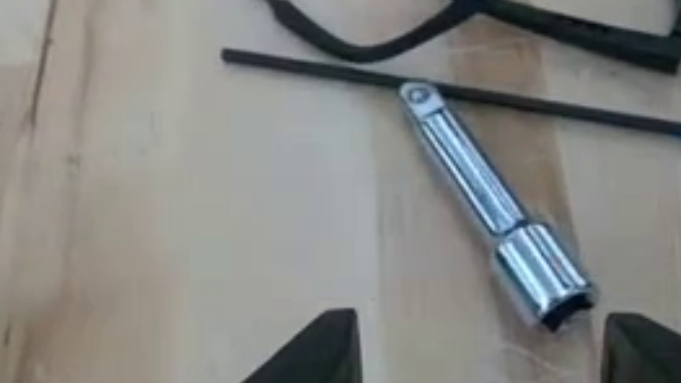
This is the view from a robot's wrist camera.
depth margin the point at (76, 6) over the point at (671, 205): 57 millimeters
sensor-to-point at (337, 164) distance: 203 millimeters
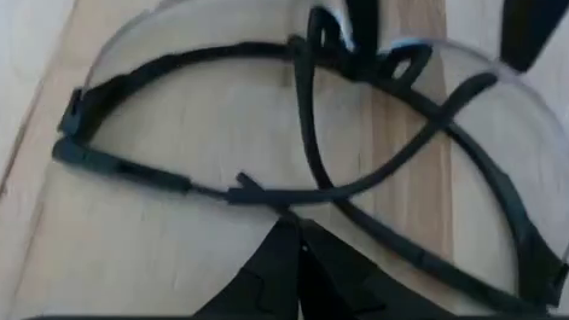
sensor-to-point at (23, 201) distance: 104 millimeters
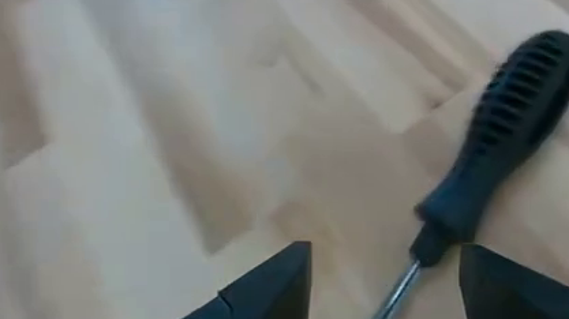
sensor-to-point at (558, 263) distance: 132 millimeters
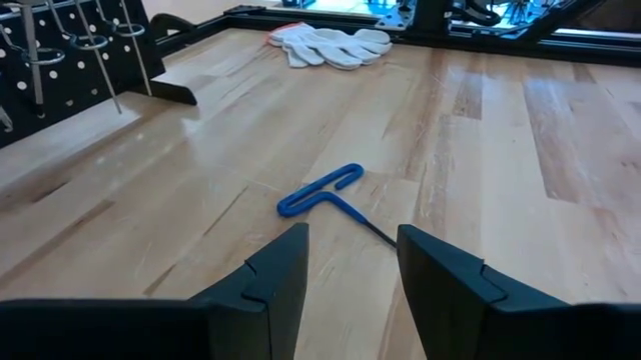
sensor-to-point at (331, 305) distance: 175 millimeters
